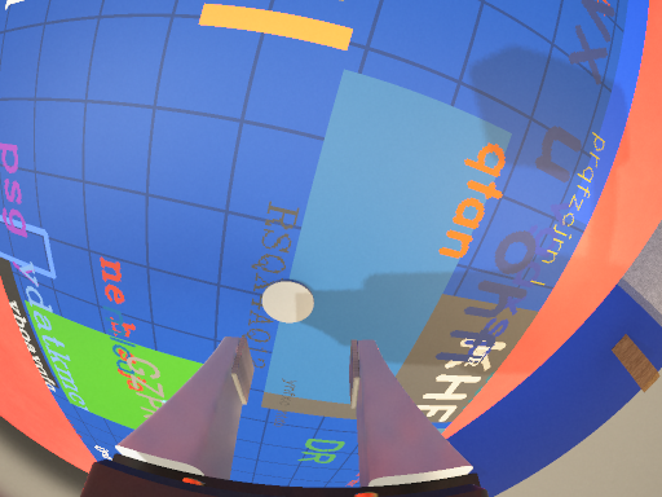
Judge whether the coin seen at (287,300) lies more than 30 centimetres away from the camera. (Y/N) N
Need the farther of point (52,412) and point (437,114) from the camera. Point (52,412), by depth.
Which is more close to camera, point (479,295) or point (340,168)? Point (340,168) is the nearer one.
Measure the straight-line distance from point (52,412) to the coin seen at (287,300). Just about 30.3 centimetres.
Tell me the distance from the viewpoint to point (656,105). I'd say 8.6 centimetres.
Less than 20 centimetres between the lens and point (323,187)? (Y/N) Y
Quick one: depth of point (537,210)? Roughly 11.2 centimetres.
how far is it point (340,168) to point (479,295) About 8.5 centimetres, straight-line.
